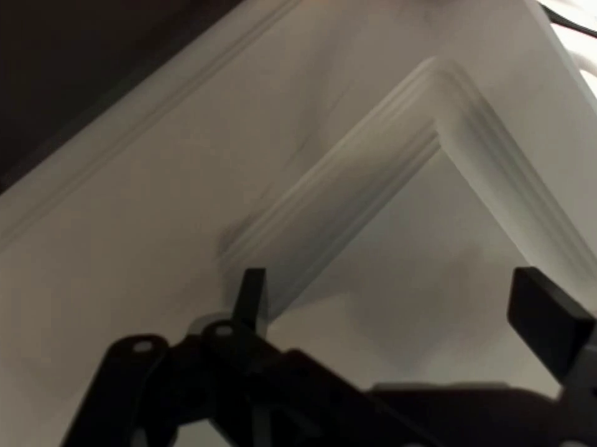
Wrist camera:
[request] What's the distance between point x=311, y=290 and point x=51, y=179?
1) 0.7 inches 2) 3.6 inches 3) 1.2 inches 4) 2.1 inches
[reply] 2
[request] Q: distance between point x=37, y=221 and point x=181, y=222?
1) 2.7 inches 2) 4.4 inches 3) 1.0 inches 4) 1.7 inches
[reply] 4
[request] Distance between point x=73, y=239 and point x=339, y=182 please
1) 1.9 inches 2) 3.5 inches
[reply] 2
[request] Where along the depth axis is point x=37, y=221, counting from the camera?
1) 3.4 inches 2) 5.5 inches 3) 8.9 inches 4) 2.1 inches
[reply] 2
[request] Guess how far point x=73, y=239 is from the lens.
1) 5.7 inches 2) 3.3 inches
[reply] 1
